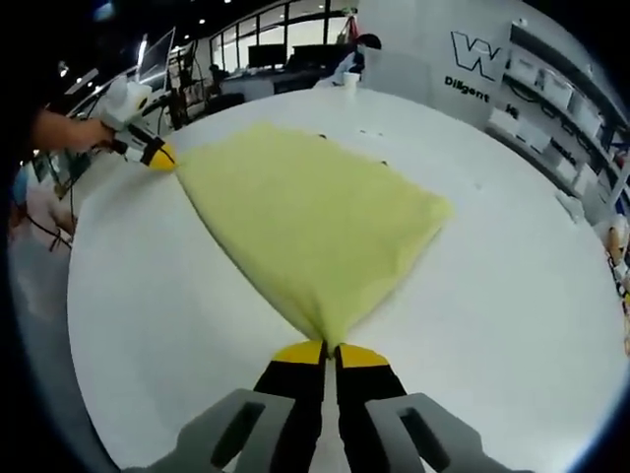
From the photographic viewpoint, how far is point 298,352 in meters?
0.092

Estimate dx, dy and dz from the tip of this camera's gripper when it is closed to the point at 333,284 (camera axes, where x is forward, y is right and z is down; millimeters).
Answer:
(15, -6, -29)

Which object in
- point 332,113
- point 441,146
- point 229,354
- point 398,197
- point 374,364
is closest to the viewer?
point 374,364

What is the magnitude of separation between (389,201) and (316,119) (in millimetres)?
299

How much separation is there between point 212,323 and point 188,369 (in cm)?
4.0

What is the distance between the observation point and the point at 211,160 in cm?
26.2

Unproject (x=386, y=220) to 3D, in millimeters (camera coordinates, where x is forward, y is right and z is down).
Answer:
(186, 55, -24)

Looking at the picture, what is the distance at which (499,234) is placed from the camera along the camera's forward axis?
19.7 centimetres

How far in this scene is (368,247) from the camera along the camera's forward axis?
164mm

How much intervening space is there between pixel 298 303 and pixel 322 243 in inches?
2.07

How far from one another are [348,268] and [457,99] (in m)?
2.533

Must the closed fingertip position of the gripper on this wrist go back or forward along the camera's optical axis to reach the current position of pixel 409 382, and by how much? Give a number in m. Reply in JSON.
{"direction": "back", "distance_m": 0.021}

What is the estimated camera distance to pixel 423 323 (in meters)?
0.133

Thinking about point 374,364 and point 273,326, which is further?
point 273,326

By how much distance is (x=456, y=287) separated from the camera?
0.152 meters

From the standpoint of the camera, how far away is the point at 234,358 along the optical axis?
0.113m

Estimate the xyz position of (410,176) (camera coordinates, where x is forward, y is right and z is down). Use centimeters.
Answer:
(25.3, 11.4, -9.3)

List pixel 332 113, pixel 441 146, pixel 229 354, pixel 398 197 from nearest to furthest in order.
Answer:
pixel 229 354
pixel 398 197
pixel 441 146
pixel 332 113

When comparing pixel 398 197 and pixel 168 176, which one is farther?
pixel 168 176

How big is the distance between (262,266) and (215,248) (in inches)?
2.15

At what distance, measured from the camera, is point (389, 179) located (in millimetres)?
232

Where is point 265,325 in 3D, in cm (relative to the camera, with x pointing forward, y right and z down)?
(13.0, -4.1, 5.4)

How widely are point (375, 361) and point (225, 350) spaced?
97 mm

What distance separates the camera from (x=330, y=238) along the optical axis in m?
0.170

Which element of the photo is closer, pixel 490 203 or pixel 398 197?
pixel 398 197

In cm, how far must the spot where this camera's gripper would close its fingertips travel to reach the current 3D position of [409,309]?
5.2

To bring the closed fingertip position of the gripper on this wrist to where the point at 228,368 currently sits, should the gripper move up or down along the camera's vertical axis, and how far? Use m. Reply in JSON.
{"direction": "down", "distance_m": 0.024}
